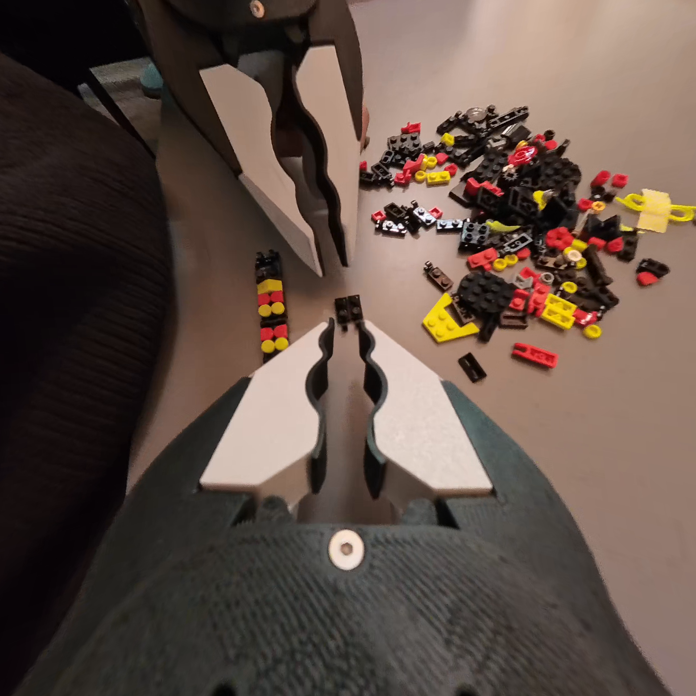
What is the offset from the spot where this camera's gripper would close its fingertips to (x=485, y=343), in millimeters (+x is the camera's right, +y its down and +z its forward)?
(83, 11, 22)

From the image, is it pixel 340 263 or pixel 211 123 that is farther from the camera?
pixel 340 263

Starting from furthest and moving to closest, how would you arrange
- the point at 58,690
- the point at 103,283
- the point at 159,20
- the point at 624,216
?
the point at 624,216
the point at 103,283
the point at 159,20
the point at 58,690

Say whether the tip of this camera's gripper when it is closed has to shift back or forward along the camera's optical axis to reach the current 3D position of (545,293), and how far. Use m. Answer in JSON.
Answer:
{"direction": "forward", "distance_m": 0.022}

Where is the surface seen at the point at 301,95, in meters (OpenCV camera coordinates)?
(-0.022, -0.121, 0.141)

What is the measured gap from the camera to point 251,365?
18.1cm

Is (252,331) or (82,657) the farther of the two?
(252,331)

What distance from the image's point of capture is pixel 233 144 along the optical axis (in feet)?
0.447

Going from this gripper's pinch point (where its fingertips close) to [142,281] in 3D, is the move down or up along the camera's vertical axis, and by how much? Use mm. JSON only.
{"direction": "up", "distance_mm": 23}

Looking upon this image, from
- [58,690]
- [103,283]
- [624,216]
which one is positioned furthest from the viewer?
[624,216]

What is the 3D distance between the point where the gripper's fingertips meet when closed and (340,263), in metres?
0.065

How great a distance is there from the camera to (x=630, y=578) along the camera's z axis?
133mm

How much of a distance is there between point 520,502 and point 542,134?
0.278m

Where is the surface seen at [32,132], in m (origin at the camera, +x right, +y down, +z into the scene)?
(-0.152, -0.104, 0.141)

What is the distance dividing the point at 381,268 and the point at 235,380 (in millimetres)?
119

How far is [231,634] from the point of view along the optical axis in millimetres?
41

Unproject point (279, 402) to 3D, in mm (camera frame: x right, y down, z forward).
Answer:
(-20, 16, 85)

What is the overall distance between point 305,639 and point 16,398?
0.556 ft

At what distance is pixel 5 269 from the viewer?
4.65 inches

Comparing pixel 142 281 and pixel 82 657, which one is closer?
pixel 82 657

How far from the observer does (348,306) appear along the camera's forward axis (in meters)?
0.187

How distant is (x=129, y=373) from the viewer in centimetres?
16.3

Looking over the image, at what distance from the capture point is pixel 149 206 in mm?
177

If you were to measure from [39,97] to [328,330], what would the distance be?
19.6cm

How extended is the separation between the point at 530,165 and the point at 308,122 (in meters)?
0.163

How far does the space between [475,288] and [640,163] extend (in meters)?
0.165

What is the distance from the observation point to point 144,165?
18.4cm
